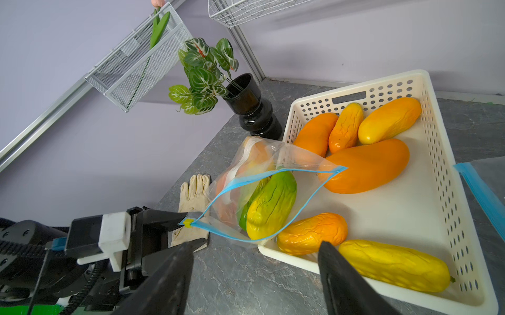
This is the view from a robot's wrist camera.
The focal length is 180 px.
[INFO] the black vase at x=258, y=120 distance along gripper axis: 391 mm
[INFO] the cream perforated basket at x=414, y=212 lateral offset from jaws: right 245 mm
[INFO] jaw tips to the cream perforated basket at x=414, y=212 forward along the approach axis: 144 mm
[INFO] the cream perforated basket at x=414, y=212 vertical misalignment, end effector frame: down 109 mm
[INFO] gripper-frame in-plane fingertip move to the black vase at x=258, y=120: right 11 mm, down 48 mm
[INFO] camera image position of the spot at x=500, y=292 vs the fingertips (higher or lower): lower
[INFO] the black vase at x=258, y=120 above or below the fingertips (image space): above
